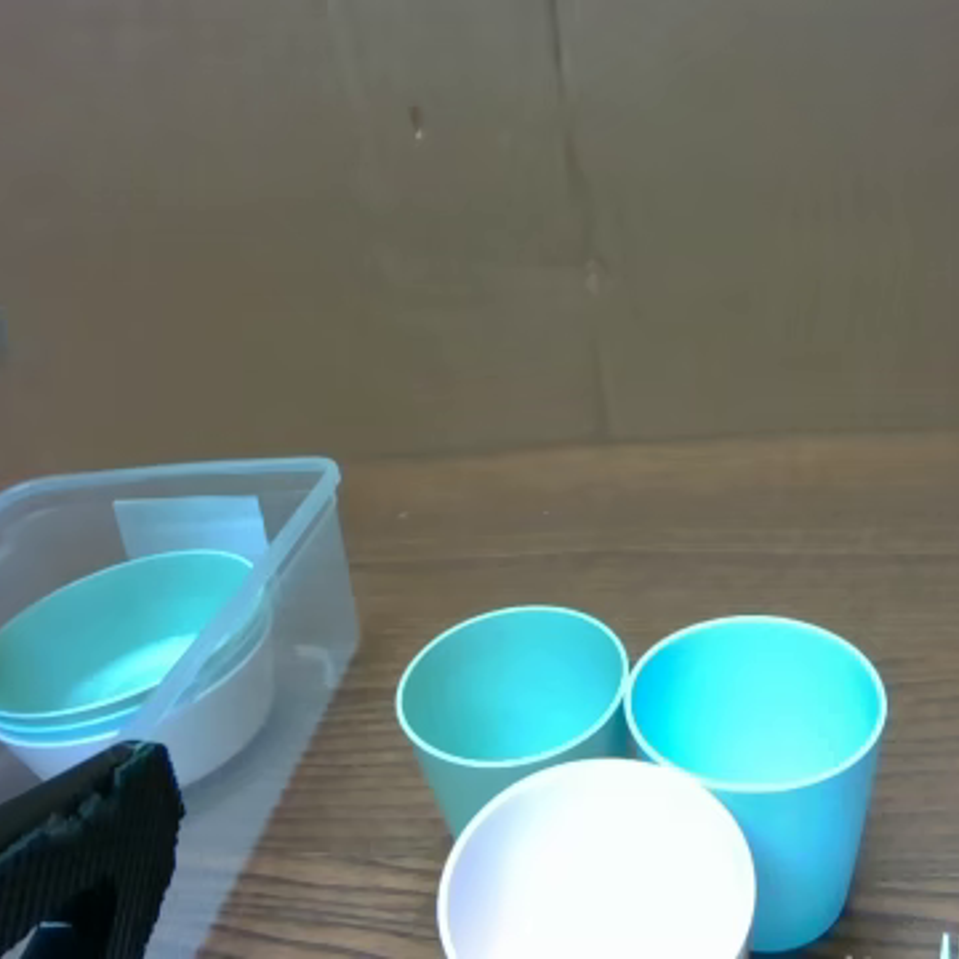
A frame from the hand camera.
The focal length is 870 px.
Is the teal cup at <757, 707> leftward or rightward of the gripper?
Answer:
right
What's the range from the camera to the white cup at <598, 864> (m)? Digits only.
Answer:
0.223
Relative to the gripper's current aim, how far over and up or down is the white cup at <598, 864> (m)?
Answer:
right 0.005 and down 0.113
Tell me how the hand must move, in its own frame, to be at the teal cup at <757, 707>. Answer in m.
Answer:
right 0.061, down 0.124 and forward 0.165
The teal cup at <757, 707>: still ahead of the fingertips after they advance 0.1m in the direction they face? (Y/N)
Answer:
Y
